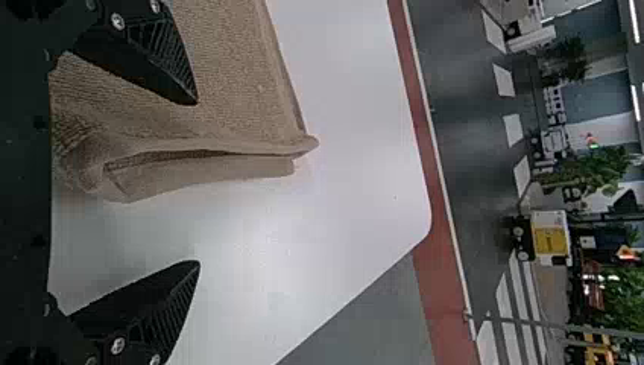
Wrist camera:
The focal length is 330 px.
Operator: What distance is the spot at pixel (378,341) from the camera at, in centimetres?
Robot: 193.8 cm.
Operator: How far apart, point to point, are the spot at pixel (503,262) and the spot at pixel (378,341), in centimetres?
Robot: 306.1 cm.
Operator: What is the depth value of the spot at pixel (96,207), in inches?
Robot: 7.3 in.
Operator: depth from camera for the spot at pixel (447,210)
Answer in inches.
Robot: 119.0 in.
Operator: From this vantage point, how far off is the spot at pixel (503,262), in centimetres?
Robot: 426.3 cm.
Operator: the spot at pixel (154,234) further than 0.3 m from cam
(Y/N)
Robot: N.
